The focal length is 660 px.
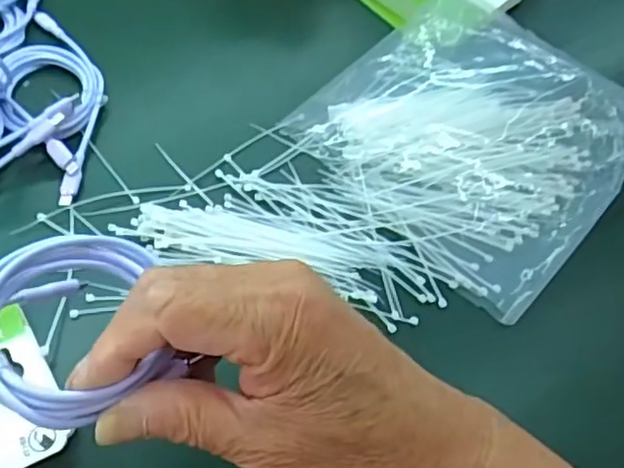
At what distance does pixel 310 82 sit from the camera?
20.61 inches

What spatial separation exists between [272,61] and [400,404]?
37.8 cm

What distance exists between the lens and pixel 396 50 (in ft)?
1.650

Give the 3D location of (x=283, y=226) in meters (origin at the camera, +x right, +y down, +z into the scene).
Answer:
(-0.019, -0.005, 0.418)

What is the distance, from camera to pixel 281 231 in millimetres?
414

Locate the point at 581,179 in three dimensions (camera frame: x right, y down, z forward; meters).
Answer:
(0.181, -0.037, 0.463)

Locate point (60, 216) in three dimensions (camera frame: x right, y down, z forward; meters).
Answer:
(-0.159, -0.011, 0.402)

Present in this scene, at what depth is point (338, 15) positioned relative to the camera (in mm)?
559

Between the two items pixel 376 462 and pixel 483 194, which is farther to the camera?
pixel 483 194

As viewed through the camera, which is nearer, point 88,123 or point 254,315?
point 254,315

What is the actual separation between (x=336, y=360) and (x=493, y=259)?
23.4 cm

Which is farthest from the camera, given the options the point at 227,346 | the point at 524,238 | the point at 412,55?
the point at 412,55

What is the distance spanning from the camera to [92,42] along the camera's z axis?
19.98 inches

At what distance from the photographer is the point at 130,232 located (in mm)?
396

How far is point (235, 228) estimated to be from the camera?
410mm

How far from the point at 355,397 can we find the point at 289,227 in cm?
21.3

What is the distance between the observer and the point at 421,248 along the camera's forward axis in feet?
1.379

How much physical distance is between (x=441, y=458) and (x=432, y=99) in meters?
0.307

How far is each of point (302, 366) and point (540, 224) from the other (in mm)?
275

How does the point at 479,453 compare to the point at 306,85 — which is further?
the point at 306,85

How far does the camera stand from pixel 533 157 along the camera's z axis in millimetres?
468

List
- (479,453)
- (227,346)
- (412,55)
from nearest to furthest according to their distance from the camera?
(227,346), (479,453), (412,55)

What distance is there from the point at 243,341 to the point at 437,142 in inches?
11.24
